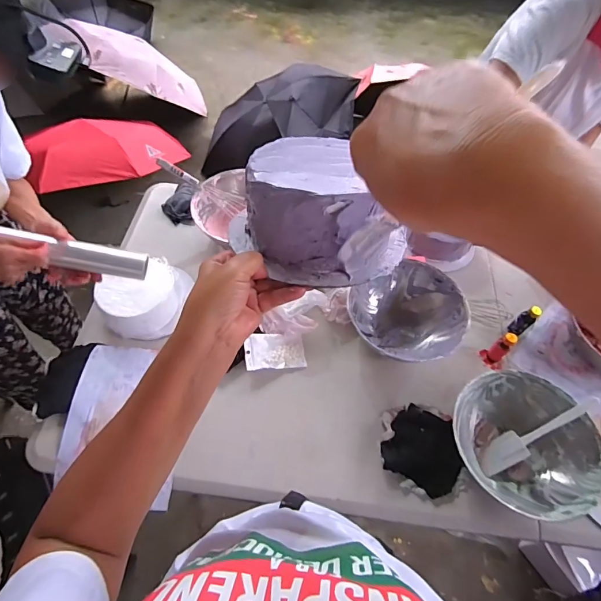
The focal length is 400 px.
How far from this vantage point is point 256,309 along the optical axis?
0.392m

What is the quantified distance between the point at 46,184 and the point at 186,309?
1730mm

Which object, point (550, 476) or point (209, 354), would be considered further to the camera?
point (550, 476)

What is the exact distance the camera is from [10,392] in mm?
1069

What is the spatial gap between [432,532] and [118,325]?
1250 mm

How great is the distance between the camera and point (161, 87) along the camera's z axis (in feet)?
7.030

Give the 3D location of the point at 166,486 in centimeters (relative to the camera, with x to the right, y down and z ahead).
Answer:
(-23.9, 32.9, 70.0)

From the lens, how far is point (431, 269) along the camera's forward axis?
888mm

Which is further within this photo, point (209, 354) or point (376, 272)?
point (376, 272)

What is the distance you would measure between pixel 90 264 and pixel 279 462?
49.0cm

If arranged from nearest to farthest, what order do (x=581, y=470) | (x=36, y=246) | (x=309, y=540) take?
(x=309, y=540) → (x=36, y=246) → (x=581, y=470)

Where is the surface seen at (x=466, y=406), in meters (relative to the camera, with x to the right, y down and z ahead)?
(0.315, 0.201, 0.760)

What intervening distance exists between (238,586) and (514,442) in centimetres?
65.3

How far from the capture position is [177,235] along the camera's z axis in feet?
3.366

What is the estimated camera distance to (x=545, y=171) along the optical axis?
0.159m

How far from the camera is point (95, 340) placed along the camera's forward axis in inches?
34.16

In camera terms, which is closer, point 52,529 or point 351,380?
point 52,529

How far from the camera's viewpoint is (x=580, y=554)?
52.32 inches

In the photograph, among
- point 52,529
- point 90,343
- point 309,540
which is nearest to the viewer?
point 52,529

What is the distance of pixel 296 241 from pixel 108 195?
2.072 m

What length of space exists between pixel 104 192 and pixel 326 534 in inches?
85.17

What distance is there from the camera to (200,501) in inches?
56.96

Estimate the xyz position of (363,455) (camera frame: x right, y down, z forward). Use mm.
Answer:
(117, 286, 735)
